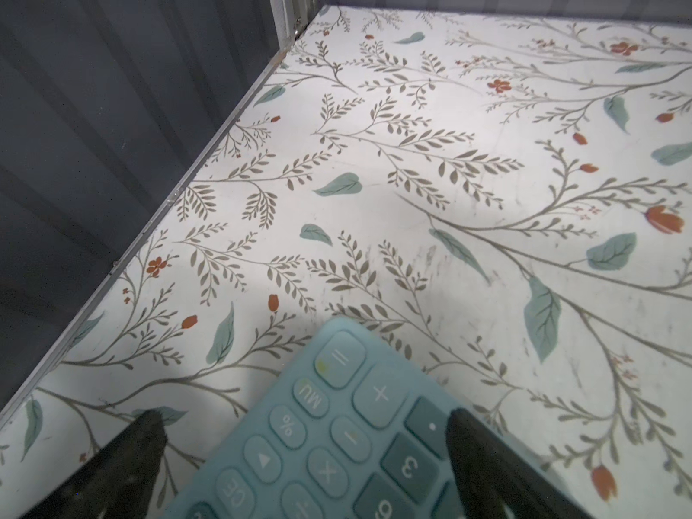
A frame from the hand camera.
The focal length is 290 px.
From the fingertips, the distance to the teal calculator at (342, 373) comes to 3.7 cm.
